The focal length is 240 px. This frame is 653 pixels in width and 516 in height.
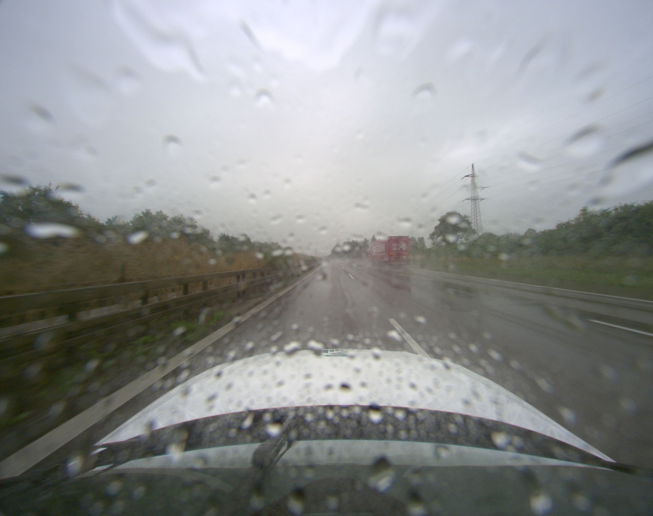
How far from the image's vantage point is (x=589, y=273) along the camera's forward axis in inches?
557

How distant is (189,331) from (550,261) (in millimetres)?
24696

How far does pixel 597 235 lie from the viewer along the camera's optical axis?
747 inches

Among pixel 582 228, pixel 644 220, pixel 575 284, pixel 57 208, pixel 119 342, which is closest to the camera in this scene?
pixel 119 342

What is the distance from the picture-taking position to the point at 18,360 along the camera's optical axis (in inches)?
100

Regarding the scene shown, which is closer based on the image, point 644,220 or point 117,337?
point 117,337

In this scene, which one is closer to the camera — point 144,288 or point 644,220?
point 144,288

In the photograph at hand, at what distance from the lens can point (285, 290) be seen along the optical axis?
40.1ft

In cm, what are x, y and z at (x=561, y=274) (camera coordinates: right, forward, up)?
(1422, 1509, -111)

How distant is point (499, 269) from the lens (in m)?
21.6

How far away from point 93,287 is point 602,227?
29658 millimetres

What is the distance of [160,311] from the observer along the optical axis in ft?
15.9

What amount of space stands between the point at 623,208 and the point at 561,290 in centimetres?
1367

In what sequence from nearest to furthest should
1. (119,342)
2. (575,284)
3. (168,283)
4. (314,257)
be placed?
(119,342)
(168,283)
(575,284)
(314,257)

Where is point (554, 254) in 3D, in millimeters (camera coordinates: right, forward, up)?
(18985, 20791, 170)

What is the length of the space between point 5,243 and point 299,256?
25392 mm

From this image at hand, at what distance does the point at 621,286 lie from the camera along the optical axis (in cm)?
1174

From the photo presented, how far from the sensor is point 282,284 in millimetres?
13704

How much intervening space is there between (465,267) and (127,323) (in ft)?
103

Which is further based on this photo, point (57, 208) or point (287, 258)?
point (57, 208)

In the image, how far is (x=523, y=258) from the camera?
77.8 feet

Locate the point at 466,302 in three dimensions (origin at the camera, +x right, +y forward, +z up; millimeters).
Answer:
(4296, 7760, -1446)

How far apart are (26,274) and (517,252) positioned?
105 ft
